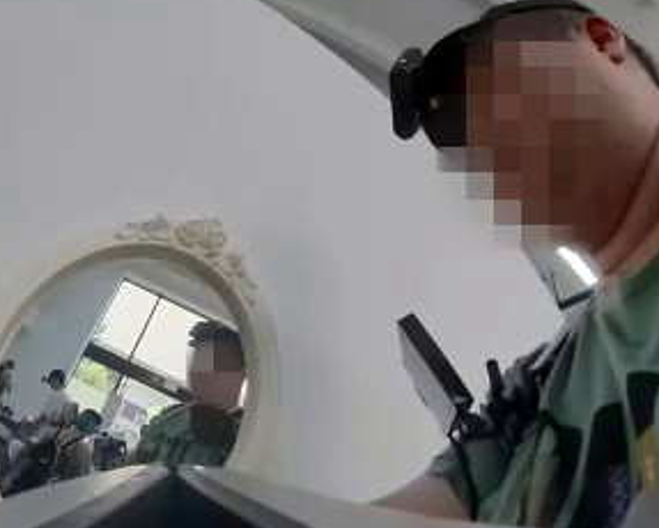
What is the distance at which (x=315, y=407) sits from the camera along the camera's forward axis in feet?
2.21

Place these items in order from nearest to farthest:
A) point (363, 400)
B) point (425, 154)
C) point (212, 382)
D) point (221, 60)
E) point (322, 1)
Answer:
point (212, 382) → point (363, 400) → point (221, 60) → point (425, 154) → point (322, 1)

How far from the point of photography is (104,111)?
70.6cm

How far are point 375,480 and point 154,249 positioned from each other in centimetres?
65.9

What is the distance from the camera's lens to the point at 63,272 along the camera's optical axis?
48.7 cm

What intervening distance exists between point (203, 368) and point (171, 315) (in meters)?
0.12

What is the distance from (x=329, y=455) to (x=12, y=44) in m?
1.38

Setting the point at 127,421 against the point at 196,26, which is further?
the point at 196,26

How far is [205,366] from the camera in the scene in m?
0.61

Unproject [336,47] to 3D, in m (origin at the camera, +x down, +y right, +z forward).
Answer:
(-2.918, 0.286, 4.617)

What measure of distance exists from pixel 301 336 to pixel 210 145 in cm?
52.4

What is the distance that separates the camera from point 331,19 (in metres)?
4.44

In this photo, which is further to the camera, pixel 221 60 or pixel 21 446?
pixel 221 60

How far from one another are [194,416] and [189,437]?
3.9cm

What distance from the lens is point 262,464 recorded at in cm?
55.4

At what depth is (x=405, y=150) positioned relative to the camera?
4.604 feet

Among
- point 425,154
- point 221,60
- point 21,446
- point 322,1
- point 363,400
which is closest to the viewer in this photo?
point 21,446

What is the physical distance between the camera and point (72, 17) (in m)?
0.84

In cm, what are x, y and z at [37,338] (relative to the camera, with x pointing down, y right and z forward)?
(12.7, -48.6, 43.8)

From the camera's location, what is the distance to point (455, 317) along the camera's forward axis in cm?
108.1

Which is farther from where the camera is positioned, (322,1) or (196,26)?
(322,1)

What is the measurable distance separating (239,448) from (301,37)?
1669 mm

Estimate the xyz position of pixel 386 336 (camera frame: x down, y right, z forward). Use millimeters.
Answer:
(170, 141, 876)
